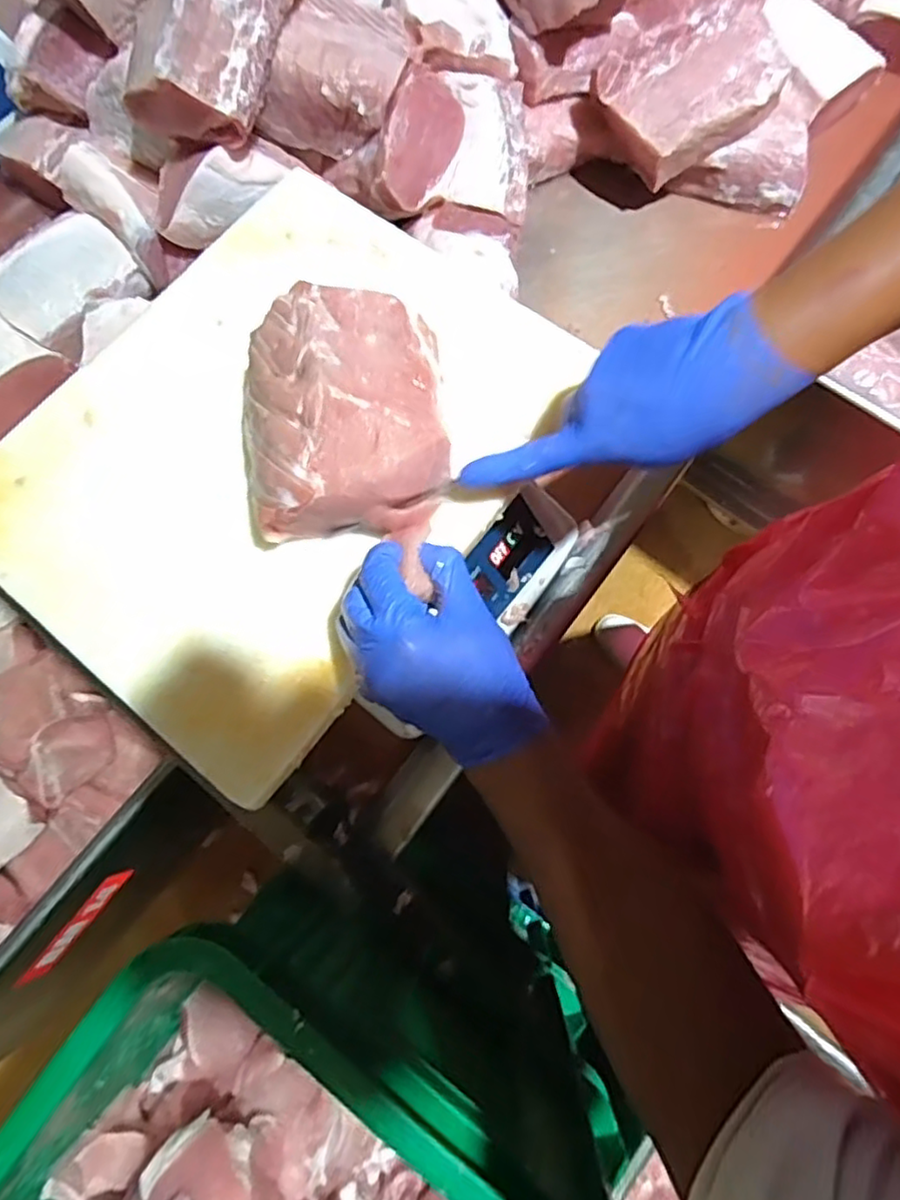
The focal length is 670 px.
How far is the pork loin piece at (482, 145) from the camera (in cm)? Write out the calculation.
Edges: (468, 73), (468, 207)
Real size ≈ 13.5 cm
Apparent size = 207 − 73 = 134 px
Depth = focal length × real size ÷ apparent size = 670 × 13.5 ÷ 134 = 67.5 cm
